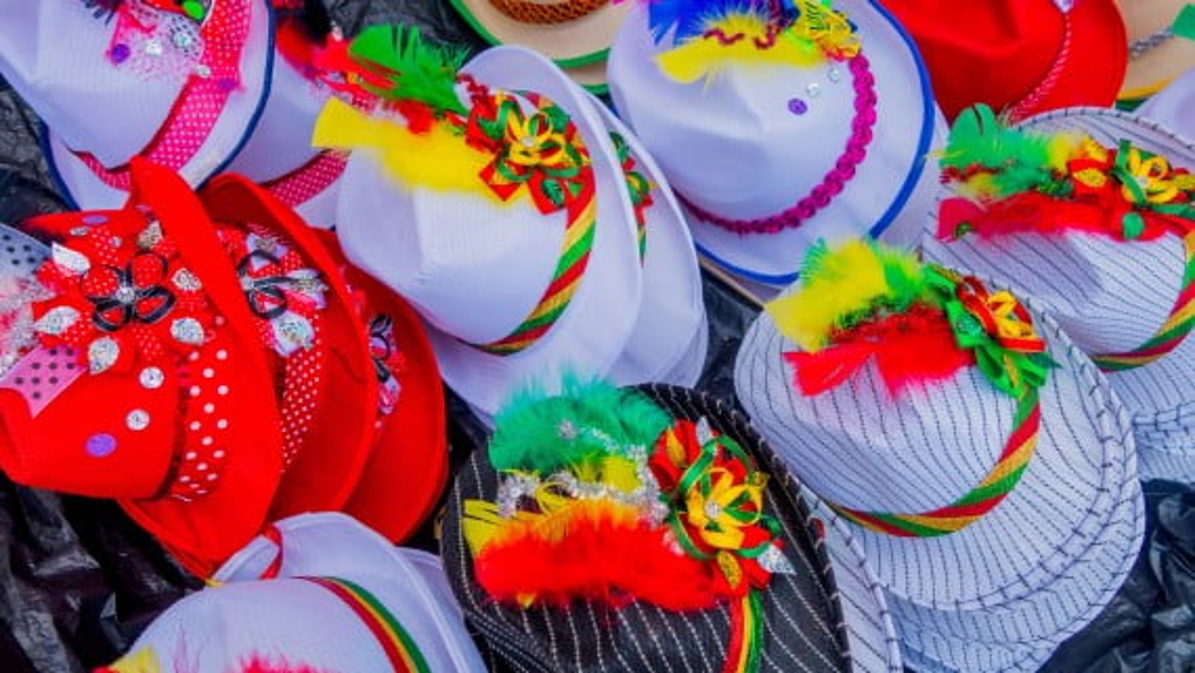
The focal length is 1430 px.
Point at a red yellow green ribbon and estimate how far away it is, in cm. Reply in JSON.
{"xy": [973, 495], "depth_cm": 81.8}
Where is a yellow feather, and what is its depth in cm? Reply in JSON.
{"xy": [405, 149], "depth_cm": 88.4}
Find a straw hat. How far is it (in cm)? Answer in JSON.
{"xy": [950, 443], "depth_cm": 79.7}
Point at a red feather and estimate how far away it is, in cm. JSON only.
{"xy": [594, 565], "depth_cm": 70.3}
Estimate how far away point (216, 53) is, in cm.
96.0
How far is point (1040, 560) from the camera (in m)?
0.835
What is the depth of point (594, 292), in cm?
94.5
